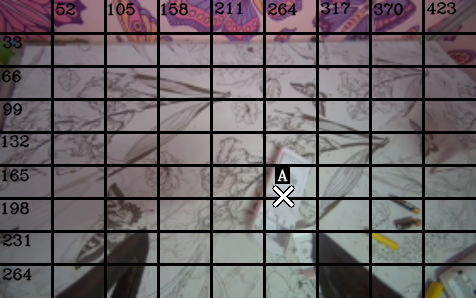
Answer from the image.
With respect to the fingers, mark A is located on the right.
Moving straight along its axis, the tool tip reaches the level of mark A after 5 inches.
